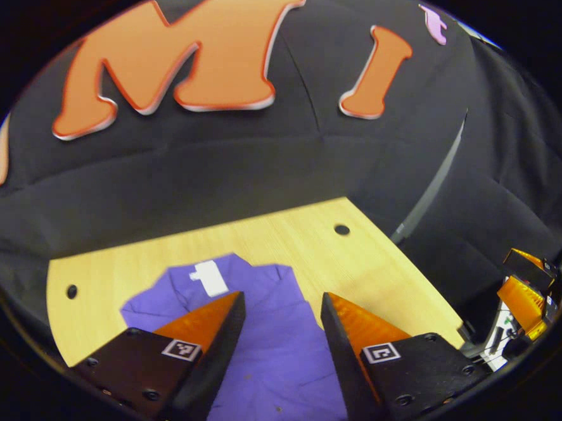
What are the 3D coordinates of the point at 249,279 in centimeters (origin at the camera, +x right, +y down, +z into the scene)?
(-7.5, 18.8, 45.6)

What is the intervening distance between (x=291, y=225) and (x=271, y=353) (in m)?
0.415

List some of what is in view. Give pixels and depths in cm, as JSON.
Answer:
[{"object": "purple garment", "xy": [274, 347], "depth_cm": 31.5}, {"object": "white neck label", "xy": [208, 276], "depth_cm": 44.9}, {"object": "light wooden table", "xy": [366, 271], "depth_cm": 50.5}]

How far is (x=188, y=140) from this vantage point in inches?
12.28

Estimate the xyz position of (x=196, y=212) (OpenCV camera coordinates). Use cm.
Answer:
(-21.6, 0.4, 48.5)

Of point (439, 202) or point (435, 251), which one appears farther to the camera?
point (435, 251)

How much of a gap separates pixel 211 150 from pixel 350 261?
0.472 metres

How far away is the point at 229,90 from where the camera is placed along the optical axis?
0.848ft

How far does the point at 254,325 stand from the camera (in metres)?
0.355

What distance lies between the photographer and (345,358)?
0.213ft

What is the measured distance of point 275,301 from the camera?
0.413 m

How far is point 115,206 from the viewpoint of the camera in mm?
345

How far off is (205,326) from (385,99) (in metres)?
0.461

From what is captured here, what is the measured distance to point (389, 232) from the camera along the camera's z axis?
0.882 meters

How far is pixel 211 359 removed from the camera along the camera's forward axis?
0.200ft

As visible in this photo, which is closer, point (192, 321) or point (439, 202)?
point (192, 321)

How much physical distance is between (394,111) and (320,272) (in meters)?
0.473

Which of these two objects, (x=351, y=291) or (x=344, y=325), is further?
(x=351, y=291)
